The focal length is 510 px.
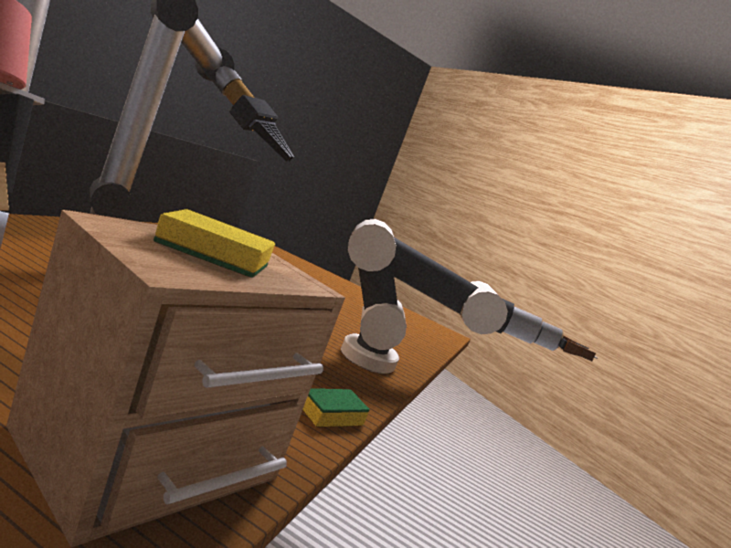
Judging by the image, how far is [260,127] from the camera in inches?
45.21

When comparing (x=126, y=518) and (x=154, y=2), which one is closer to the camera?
(x=126, y=518)

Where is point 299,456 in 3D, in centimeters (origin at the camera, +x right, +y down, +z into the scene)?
(-9.6, 26.4, 73.4)

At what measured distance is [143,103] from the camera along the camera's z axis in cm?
96.7

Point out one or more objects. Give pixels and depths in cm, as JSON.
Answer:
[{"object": "sponge", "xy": [214, 242], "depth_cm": 54.2}]

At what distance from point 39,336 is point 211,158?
138.5 cm

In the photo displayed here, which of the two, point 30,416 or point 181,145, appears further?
point 181,145

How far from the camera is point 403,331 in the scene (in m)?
1.138

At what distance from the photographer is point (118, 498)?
46.7 centimetres

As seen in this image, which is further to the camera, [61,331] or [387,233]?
[387,233]

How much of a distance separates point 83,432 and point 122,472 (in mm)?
52

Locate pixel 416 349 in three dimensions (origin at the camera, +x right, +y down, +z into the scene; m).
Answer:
(0.143, 0.213, 1.434)

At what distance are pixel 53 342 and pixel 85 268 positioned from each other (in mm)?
96

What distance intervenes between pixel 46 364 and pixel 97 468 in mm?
143

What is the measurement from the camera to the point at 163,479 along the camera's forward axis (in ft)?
1.599

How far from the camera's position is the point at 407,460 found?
2667 millimetres

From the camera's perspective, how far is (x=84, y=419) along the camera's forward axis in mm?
468

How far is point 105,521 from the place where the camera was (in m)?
0.475
